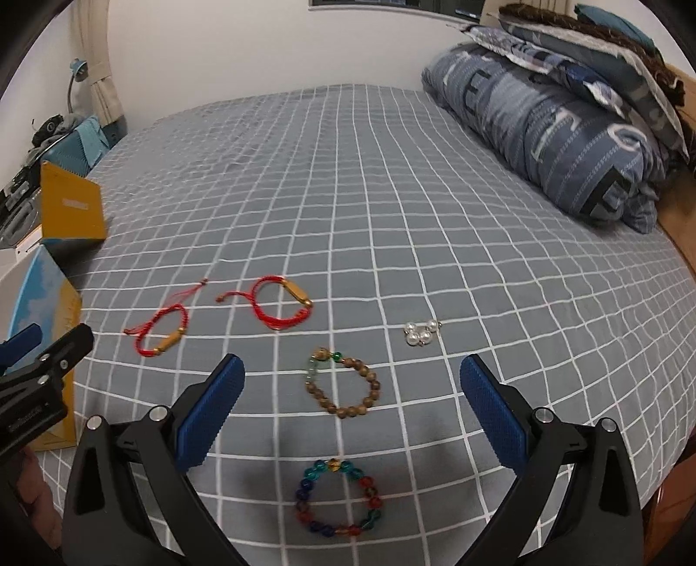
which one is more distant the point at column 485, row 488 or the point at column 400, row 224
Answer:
The point at column 400, row 224
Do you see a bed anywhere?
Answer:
Yes
